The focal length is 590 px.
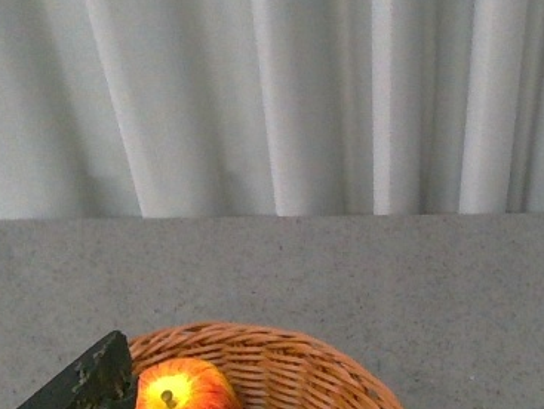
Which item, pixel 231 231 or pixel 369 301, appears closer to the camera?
pixel 369 301

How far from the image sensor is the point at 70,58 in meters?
0.58

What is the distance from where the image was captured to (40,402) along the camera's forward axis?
0.08m

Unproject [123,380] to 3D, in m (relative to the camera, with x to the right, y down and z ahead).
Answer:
(-0.024, 0.028, 0.097)

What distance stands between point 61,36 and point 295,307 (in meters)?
0.34

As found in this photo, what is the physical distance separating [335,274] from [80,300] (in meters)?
0.22

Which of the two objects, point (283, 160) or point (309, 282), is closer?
point (309, 282)

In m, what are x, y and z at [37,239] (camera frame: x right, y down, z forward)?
(-0.235, 0.035, 0.611)

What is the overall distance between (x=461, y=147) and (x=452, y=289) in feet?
0.50

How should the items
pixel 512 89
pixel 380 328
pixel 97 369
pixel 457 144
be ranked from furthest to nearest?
pixel 457 144
pixel 512 89
pixel 380 328
pixel 97 369

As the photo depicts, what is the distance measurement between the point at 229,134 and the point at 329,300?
0.21 meters

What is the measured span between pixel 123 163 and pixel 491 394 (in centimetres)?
41.8

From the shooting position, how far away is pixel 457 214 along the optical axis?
57.7cm

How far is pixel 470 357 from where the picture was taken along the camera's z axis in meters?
0.42

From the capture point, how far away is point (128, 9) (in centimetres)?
50.3

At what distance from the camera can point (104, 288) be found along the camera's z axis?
53.4 cm

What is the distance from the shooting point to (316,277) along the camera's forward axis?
0.52m

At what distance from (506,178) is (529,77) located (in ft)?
0.32

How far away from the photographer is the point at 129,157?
0.58 metres

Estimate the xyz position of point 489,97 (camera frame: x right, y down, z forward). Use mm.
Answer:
(191, -94, 507)

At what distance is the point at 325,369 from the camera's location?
0.34 m

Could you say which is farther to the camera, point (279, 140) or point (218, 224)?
point (218, 224)

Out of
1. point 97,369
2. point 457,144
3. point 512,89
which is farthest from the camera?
point 457,144
